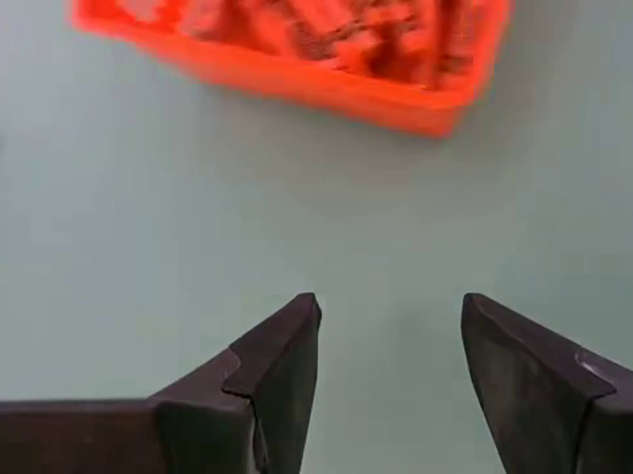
Is the spot at <500, 308> less than 7 centimetres away from where the picture was taken? (yes/no)
no
How far back is the spot at <136, 221> relative to the spot at <569, 138>, as seen by the camera? Round it. Reply in plain English.
Along the optical axis, the spot at <136, 221> is offset behind the spot at <569, 138> by 6 centimetres.
I'm trying to figure out if the spot at <313, 52> or the spot at <580, 94> is closer to the camera. Which? Reply in plain English.
Depth-wise, of the spot at <313, 52> and the spot at <580, 94>, the nearer is the spot at <580, 94>.
How far from the camera would you say the spot at <517, 267> is? Round it. Reply in plain English.
The range from the camera to the spot at <517, 267> is 14 centimetres.
Please compute the straight-line distance between the spot at <313, 52> and the spot at <580, 94>. Round it. Reply in plain English.
A straight line from the spot at <313, 52> to the spot at <580, 94> would be 10 centimetres long.
